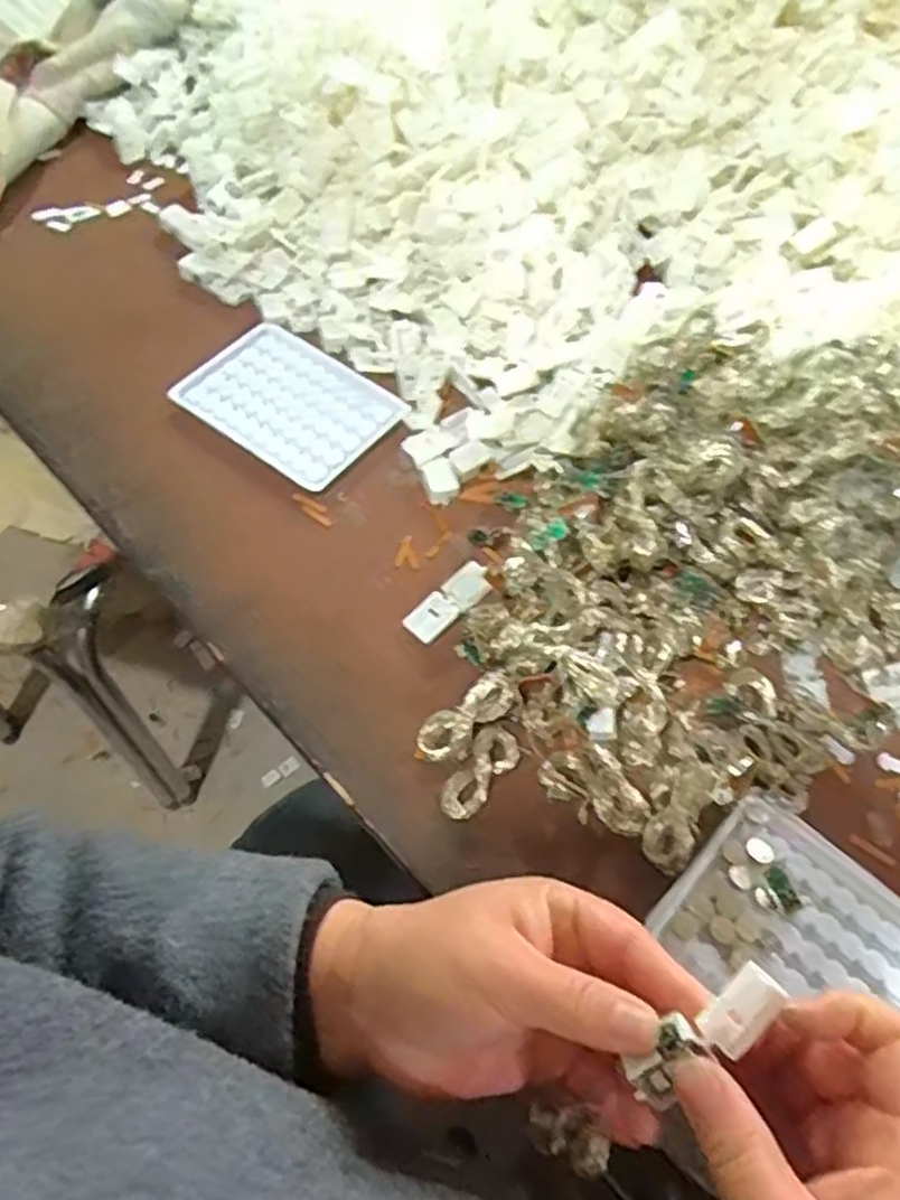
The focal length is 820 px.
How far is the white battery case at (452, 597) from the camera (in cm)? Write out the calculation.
Edge pixels: (412, 635), (487, 569)
Actual span ≈ 5.6 cm
Span in the image = √((487 - 412)² + (635 - 569)²) = 100 px
Depth = focal length · actual span / span in the image = 820 · 5.6 / 100 = 45.9 cm
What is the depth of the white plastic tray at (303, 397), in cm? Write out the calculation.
Edge pixels: (168, 391), (409, 412)
Actual span ≈ 15.9 cm
Span in the image = √((409 - 168)² + (412 - 391)²) = 242 px
Depth = focal length · actual span / span in the image = 820 · 15.9 / 242 = 53.9 cm
